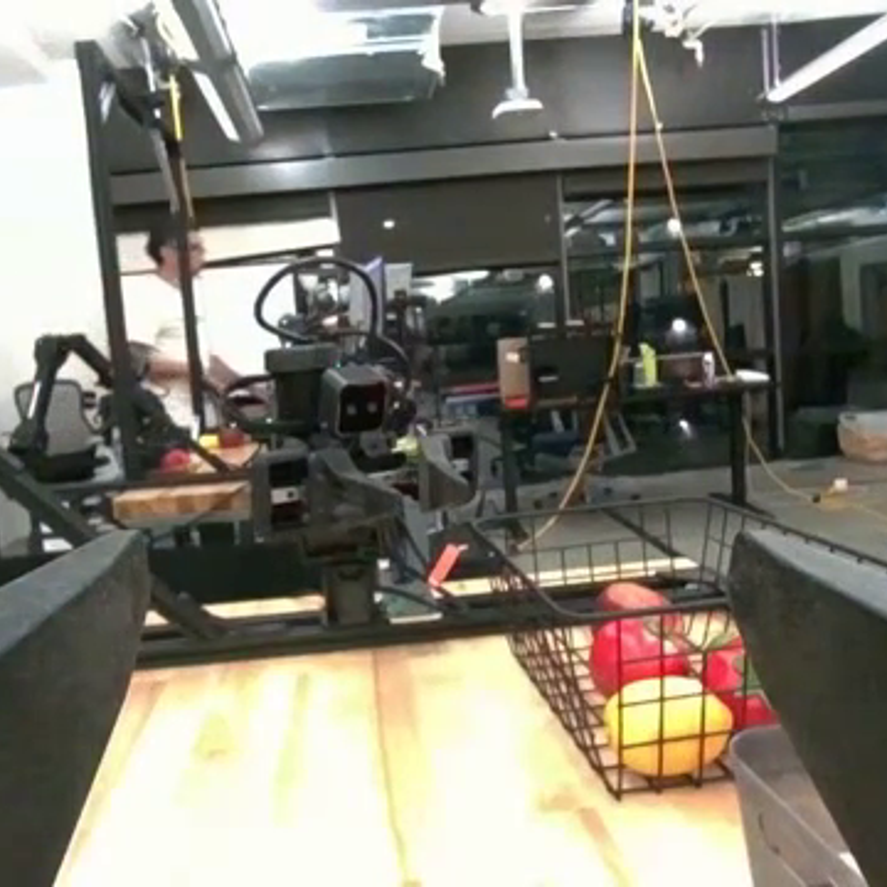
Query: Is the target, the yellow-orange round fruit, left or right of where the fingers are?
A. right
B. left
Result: A. right
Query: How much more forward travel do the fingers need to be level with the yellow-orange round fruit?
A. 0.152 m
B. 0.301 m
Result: B. 0.301 m
